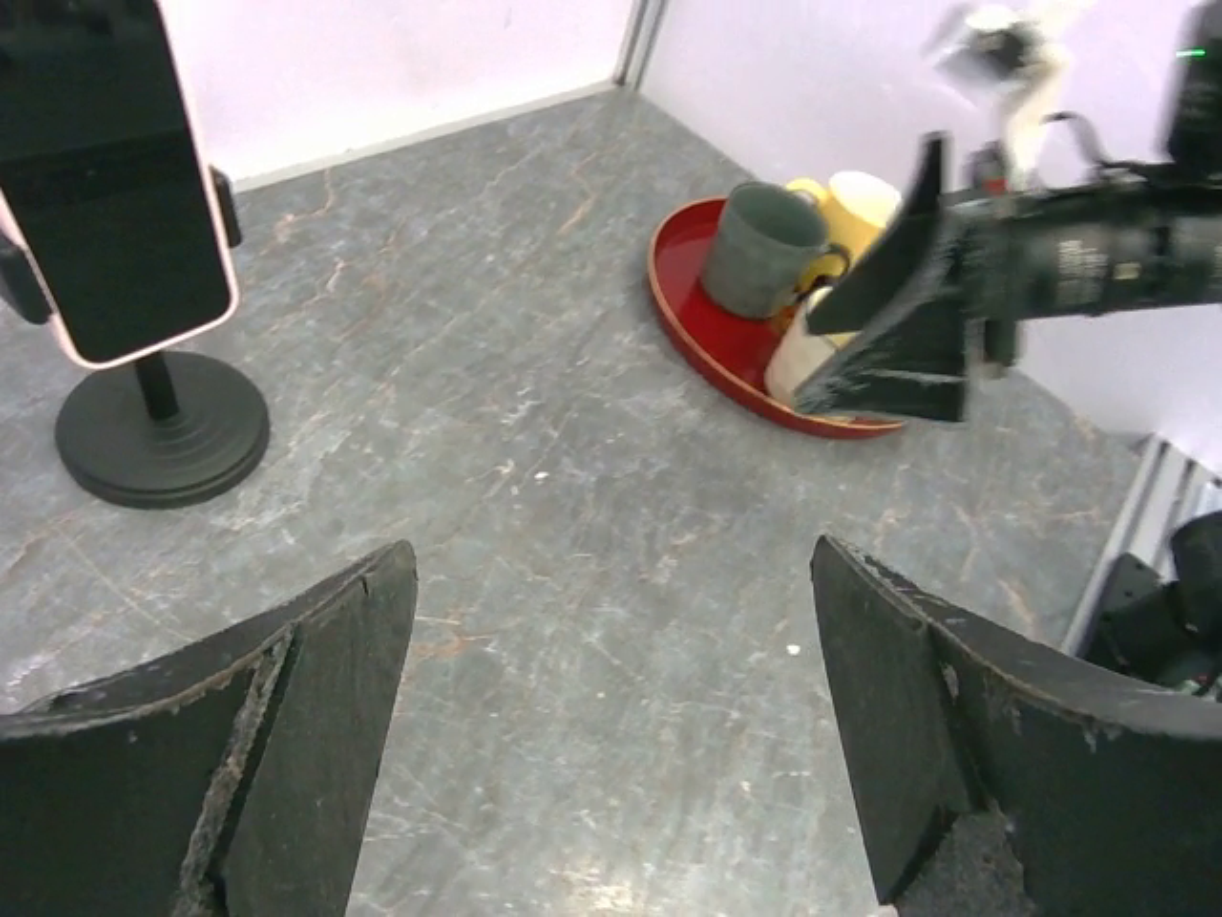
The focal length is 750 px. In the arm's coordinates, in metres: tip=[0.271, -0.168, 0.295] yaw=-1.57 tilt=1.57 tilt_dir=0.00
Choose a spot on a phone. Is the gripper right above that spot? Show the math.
Phone: at (107, 191)
Spot straight below the gripper: (479, 858)
Error right in the image ≈ -0.184 m
Error up in the image ≈ 0.181 m
Image right, in the arm's axes = (cos(yaw), sin(yaw)) = (cos(-1.57), sin(-1.57)) = (0.001, -1.000)
Image up, in the arm's axes = (-sin(yaw), cos(yaw)) = (1.000, 0.001)
Move = error right × image right + error up × image up = -0.184 × (0.001, -1.000) + 0.181 × (1.000, 0.001) = (0.181, 0.184) m
New position = tip + move = (0.271, -0.168) + (0.181, 0.184) = (0.452, 0.016) m
Distance to move = √(0.181² + 0.184²) = 0.258 m
Lined up (within 0.02 m)? 0.258 ≥ 0.02, so no
